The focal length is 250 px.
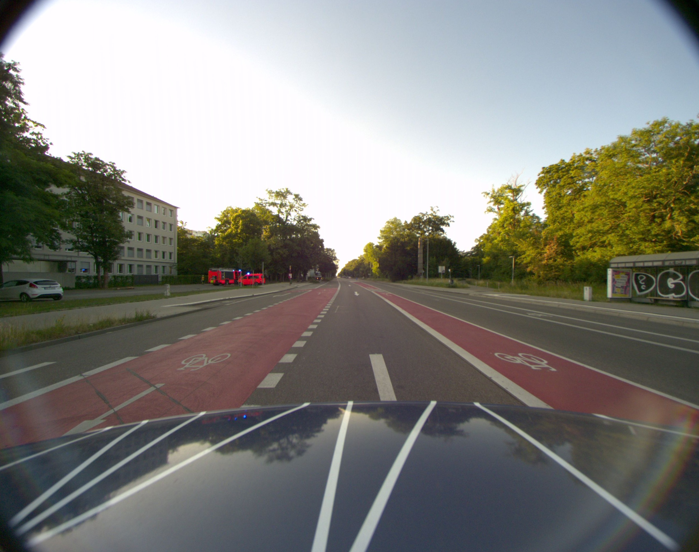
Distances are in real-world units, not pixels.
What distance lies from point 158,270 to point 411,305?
59.0m

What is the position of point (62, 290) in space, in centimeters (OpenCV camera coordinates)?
(-1926, 77, 1637)

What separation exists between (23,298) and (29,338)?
14.7 meters

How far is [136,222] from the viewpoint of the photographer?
47345mm

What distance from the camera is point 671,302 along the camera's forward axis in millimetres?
13763

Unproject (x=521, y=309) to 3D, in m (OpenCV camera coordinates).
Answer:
(9.31, 1.66, 13.38)

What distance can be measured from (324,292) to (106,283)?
2886 centimetres

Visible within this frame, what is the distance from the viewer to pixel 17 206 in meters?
13.7

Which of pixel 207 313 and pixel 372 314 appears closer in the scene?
pixel 372 314

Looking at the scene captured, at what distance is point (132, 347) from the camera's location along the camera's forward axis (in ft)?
20.6

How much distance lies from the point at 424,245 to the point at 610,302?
5535 centimetres

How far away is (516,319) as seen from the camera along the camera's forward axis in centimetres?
999

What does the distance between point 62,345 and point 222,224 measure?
6675cm

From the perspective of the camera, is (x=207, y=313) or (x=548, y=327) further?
(x=207, y=313)

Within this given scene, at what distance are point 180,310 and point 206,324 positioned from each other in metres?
4.57

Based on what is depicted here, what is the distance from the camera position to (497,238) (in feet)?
172

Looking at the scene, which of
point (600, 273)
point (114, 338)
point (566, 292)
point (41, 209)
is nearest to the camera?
point (114, 338)

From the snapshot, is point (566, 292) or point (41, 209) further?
point (566, 292)

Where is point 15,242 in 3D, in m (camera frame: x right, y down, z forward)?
(-19.28, -2.09, 14.09)

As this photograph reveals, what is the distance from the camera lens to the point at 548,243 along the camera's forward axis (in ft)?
98.8

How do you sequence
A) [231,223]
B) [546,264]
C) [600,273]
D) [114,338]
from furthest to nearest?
[231,223]
[546,264]
[600,273]
[114,338]

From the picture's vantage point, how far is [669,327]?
903 cm

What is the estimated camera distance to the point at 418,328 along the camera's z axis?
781 cm
